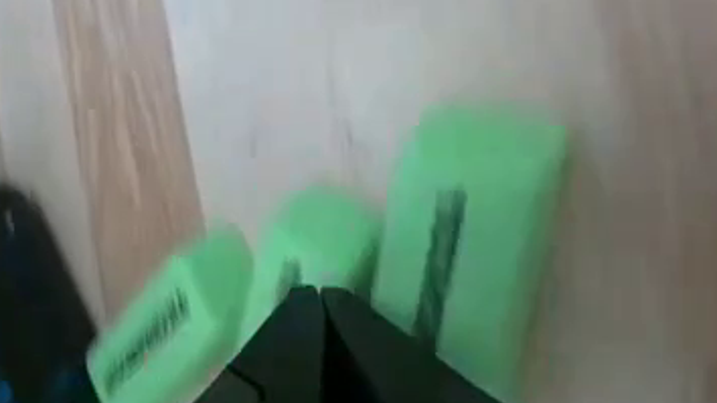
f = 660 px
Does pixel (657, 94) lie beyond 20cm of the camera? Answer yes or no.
No.
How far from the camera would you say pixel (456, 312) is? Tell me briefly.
About 9.8cm from the camera.
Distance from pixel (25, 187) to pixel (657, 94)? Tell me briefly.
Estimated: 16.9cm.
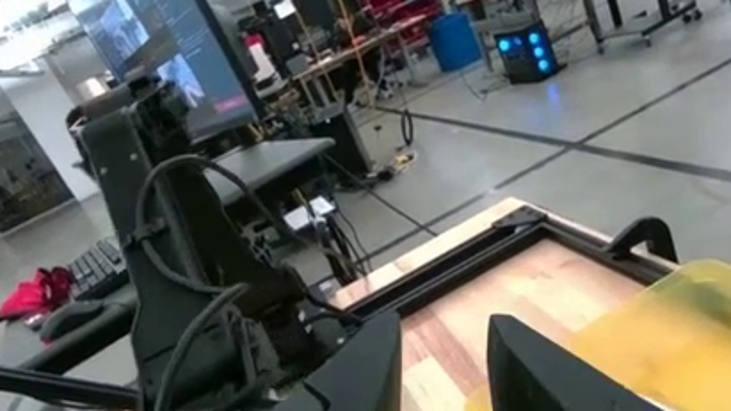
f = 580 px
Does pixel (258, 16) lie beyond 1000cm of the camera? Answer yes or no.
No.
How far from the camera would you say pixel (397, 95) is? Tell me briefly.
About 635.5cm from the camera.
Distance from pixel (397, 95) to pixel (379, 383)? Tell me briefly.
Estimated: 640.6cm.
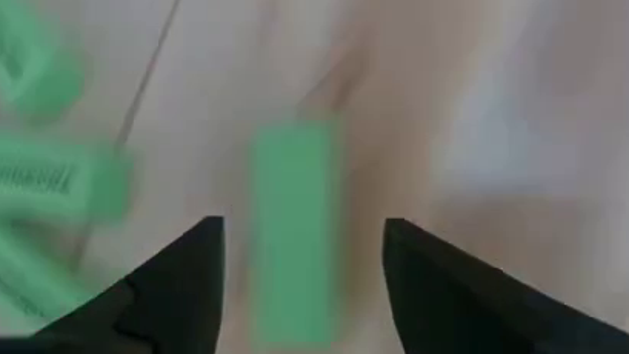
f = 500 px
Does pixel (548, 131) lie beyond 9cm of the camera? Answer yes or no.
Yes.
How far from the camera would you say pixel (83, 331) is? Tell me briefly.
About 5.9cm from the camera.
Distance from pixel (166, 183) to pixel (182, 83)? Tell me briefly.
Estimated: 2.9cm.
